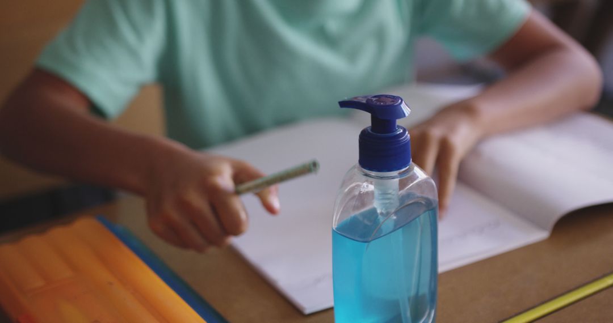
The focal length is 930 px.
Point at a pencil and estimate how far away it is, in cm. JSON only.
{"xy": [277, 177], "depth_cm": 65.7}
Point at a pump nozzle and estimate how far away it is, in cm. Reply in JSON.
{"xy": [383, 145], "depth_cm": 58.7}
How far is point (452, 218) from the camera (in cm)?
77.8
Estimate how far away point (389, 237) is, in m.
0.617
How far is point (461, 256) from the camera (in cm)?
72.9
